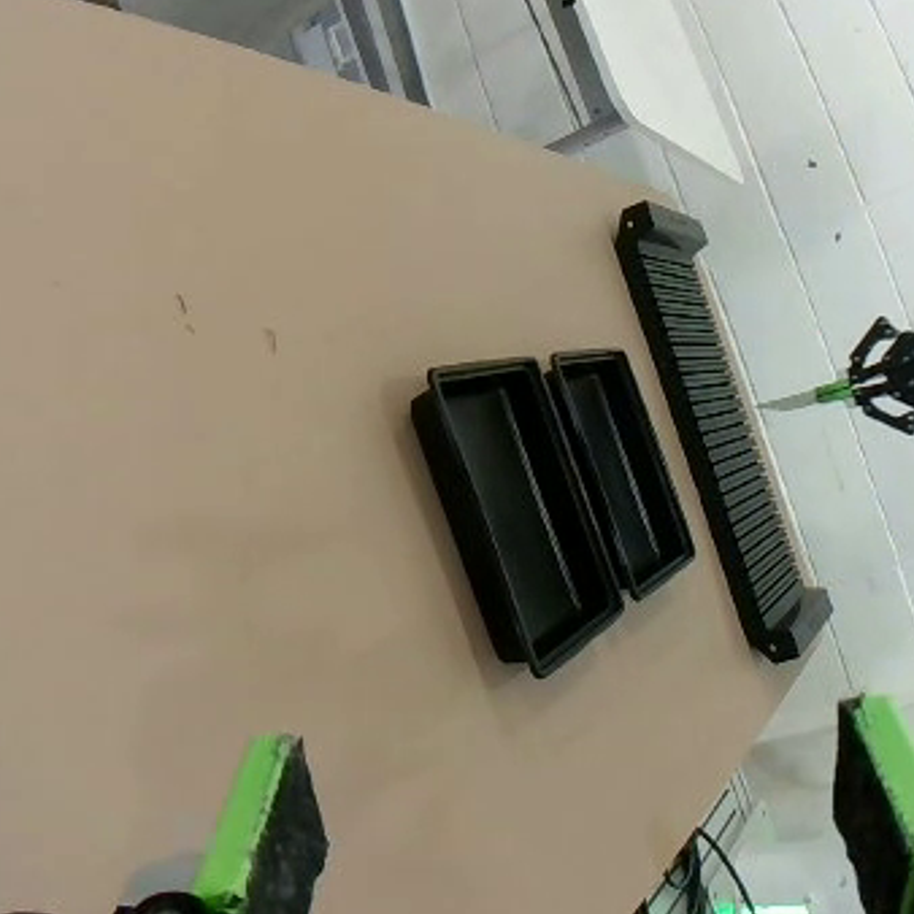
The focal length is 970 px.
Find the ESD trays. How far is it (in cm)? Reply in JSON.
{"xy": [555, 488], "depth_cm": 66.5}
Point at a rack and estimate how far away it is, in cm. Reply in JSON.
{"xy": [720, 436], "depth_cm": 101.1}
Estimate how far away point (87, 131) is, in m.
0.398
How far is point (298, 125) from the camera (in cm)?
55.2
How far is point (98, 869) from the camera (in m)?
0.295
